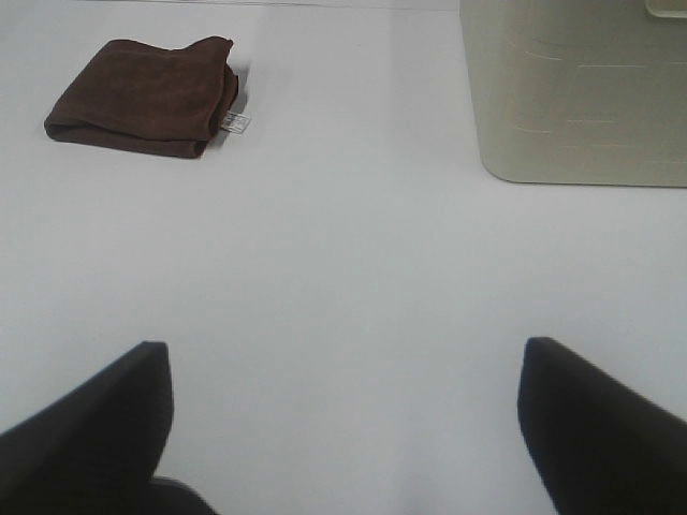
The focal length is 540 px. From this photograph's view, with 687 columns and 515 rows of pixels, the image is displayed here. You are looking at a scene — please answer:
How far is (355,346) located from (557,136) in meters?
0.231

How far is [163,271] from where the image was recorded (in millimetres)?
422

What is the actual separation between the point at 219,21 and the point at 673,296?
0.546 metres

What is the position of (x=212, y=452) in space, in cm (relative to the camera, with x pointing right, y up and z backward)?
(-8.3, -13.4, -33.9)

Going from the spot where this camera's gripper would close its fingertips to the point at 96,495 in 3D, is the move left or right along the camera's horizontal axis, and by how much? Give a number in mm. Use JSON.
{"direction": "left", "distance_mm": 40}

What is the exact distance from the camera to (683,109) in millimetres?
401

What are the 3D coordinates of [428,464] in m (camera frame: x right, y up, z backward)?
(0.052, -0.139, -0.333)

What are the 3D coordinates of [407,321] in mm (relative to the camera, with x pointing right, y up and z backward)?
(47, -61, -395)

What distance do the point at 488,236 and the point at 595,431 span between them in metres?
0.363

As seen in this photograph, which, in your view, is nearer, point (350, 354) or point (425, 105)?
point (350, 354)

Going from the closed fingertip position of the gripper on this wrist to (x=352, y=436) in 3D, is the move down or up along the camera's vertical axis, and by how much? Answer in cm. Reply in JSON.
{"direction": "down", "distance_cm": 9.5}

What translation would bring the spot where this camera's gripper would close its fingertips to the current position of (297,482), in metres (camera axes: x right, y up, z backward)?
(-0.028, -0.116, -0.207)

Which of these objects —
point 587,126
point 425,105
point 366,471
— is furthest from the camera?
point 425,105

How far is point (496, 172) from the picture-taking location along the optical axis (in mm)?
478

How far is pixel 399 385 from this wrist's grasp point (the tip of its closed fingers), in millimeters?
256

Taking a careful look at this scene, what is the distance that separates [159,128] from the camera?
0.507m

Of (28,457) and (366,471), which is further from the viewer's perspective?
(366,471)

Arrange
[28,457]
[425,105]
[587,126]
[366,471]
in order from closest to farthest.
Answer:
[28,457] < [366,471] < [587,126] < [425,105]

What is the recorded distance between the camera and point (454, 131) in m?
0.523

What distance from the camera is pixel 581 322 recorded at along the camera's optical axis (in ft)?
1.287

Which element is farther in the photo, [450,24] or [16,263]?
[450,24]

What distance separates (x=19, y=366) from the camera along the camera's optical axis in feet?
1.229

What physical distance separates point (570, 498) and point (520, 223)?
0.373m

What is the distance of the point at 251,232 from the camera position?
1.465 ft

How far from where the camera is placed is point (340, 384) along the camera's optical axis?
36.6 cm

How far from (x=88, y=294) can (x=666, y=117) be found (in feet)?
1.494

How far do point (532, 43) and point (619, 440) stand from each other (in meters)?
0.343
